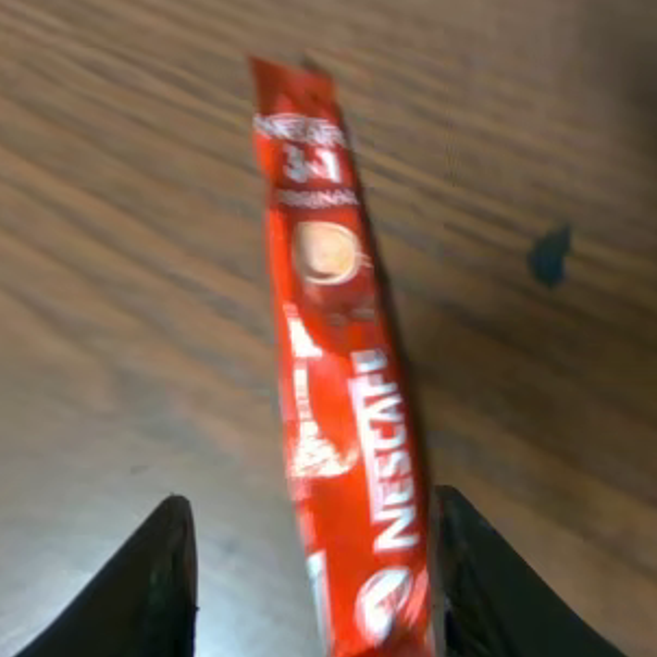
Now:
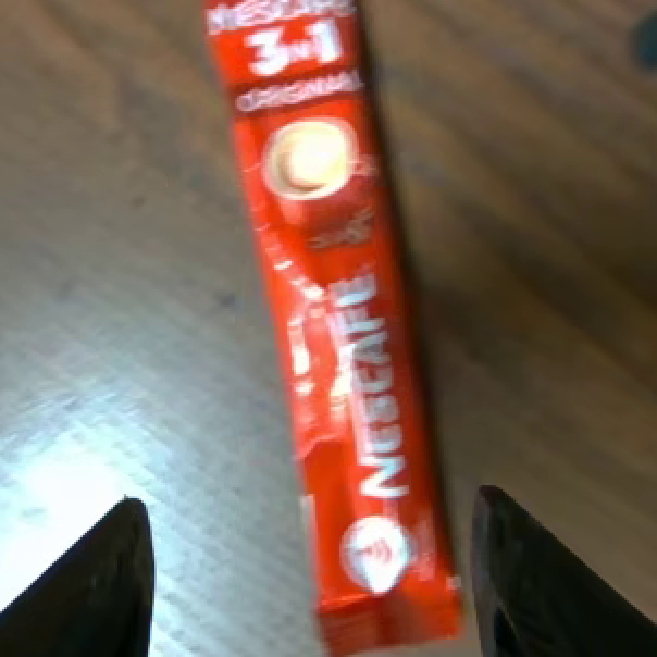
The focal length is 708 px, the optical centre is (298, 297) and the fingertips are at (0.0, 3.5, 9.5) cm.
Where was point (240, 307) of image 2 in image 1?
[243, 551]
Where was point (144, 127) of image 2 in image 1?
[135, 403]
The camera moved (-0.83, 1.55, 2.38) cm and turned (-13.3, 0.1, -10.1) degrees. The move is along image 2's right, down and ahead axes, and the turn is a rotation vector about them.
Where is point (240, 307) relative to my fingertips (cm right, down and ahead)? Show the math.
In image 1: (243, 551)
Lens distortion: small
Without the rotation = (243, 551) rotated by (13.3, -0.1, 10.1) degrees = (217, 365)
Parallax in y = 365 − 307 = 58 px
Pixels from centre = 365 − 297 = 68 px
Depth = (focal length × move down − pixels from centre × move ahead) / parallax = (708 × 1.55 − 68 × 2.38) / 58 = (1097.4 − 161.84) / 58 = 935.56 / 58 = 16.1 cm
Right of the camera = (x − centre x) × depth / focal length = (240 − 298) × 16.1 / 708 = -1.3 cm
Down from the camera = (y − centre y) × depth / focal length = (307 − 297) × 16.1 / 708 = 0.2 cm
From the fingertips = (right, down, depth) − fingertips = (-1.3, 0.2, 16.1) − (0.0, 3.5, 9.5) = (-1.3, -3.3, 6.6) cm
Would the fingertips close on that exact spot? no
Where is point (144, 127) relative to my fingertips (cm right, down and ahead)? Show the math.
In image 1: (135, 403)
Lens distortion: small
Without the rotation = (135, 403) rotated by (13.3, -0.1, 10.1) degrees = (133, 208)
Parallax in y = 208 − 127 = 81 px
Pixels from centre = 208 − 297 = -89 px
Depth = (focal length × move down − pixels from centre × move ahead) / parallax = (708 × 1.55 − (-89) × 2.38) / 81 = (1097.4 − (-211.82)) / 81 = 1309.22 / 81 = 16.2 cm
Right of the camera = (x − centre x) × depth / focal length = (144 − 298) × 16.2 / 708 = -3.5 cm
Down from the camera = (y − centre y) × depth / focal length = (127 − 297) × 16.2 / 708 = -3.9 cm
From the fingertips = (right, down, depth) − fingertips = (-3.5, -3.9, 16.2) − (0.0, 3.5, 9.5) = (-3.5, -7.4, 6.7) cm
Would the fingertips close on that exact spot? no
